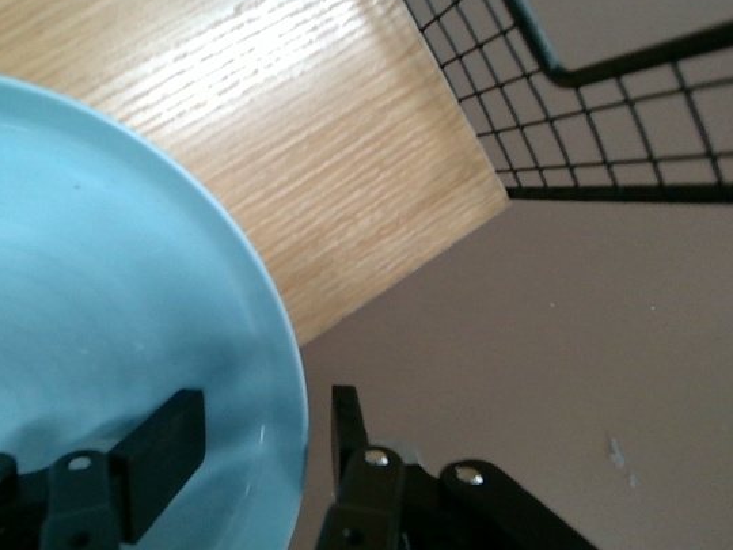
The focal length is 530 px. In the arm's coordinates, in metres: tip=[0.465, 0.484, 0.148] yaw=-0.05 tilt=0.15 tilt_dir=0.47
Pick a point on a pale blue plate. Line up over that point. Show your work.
Pale blue plate: at (59, 281)
Where the gripper would land: (267, 417)
Offset right in the image ≈ -0.055 m
Offset up in the image ≈ 0.046 m
Image right, in the arm's axes = (cos(yaw), sin(yaw)) = (cos(-0.05), sin(-0.05)) = (0.999, -0.050)
Image up, in the arm's axes = (-sin(yaw), cos(yaw)) = (0.050, 0.999)
Move = offset right * image right + offset up * image up = -0.055 * (0.999, -0.050) + 0.046 * (0.050, 0.999) = (-0.053, 0.049) m
Target = tip + move = (0.465, 0.484) + (-0.053, 0.049) = (0.412, 0.533) m
Distance to move = sqrt((-0.053)^2 + 0.049^2) = 0.072 m
Lined up to begin with (within 0.02 m)? 0.072 >= 0.02, so no
